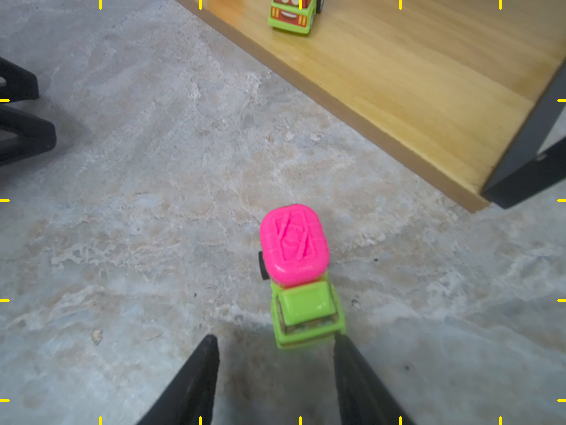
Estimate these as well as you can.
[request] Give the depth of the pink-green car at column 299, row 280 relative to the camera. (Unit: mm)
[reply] 86 millimeters
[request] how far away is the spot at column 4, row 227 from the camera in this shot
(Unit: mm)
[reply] 127 millimeters
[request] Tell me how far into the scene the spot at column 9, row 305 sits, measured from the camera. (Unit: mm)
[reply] 112 millimeters
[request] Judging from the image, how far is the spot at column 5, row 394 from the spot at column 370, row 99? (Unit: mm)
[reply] 227 millimeters
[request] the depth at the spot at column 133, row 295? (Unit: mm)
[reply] 115 millimeters
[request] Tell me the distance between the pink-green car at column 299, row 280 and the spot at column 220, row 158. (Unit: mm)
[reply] 91 millimeters
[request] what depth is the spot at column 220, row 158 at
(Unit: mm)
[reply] 144 millimeters
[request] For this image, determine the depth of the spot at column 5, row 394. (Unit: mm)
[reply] 99 millimeters
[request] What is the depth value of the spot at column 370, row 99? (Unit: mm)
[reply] 147 millimeters
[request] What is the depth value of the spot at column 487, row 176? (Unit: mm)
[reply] 128 millimeters
